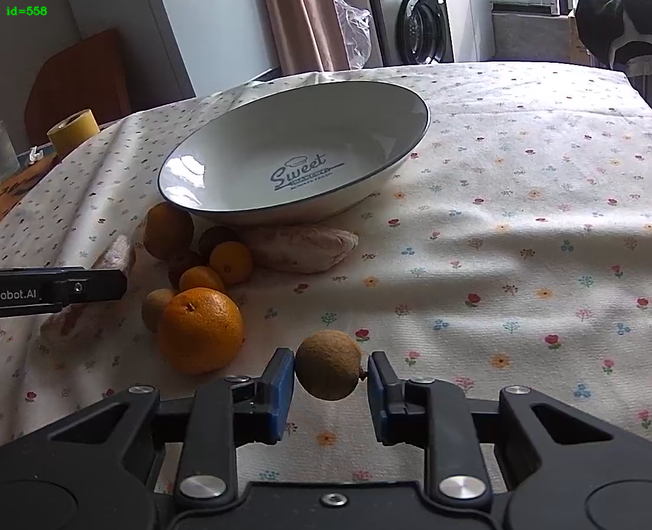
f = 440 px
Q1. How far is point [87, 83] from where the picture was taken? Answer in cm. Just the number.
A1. 106.3

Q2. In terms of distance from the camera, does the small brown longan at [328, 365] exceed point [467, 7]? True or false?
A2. false

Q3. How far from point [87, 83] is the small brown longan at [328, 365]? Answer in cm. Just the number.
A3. 128.0

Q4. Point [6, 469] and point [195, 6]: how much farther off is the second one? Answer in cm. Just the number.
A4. 92.2

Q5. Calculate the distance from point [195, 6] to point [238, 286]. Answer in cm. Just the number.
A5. 103.3

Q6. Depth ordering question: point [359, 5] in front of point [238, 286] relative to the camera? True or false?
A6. false

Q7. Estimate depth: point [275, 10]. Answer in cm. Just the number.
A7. 114.4

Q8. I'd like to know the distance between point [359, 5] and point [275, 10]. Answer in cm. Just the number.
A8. 48.4

